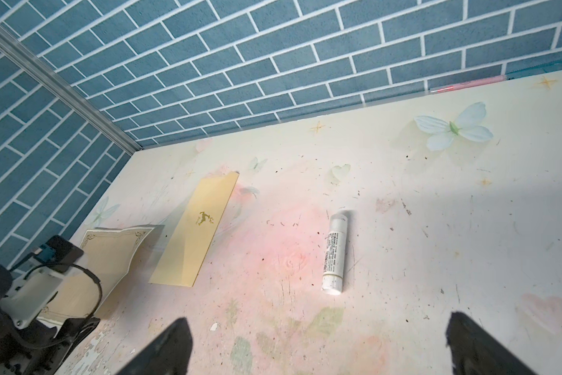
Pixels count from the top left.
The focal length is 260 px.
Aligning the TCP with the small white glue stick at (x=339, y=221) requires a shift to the right.
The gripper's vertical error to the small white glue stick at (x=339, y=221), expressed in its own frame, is 12.5 cm down.
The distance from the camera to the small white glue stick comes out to 36.4 cm.
